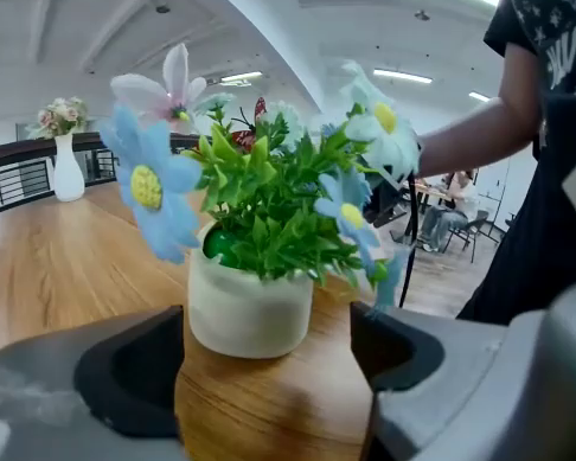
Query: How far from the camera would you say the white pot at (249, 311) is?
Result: The white pot at (249, 311) lies at roughly 106 mm from the camera.
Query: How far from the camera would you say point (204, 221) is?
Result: Point (204, 221) lies at roughly 327 mm from the camera.
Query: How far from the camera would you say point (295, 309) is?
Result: Point (295, 309) lies at roughly 115 mm from the camera.
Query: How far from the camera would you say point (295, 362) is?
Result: Point (295, 362) lies at roughly 124 mm from the camera.
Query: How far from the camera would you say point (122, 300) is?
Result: Point (122, 300) lies at roughly 131 mm from the camera.
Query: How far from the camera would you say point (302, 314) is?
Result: Point (302, 314) lies at roughly 122 mm from the camera.
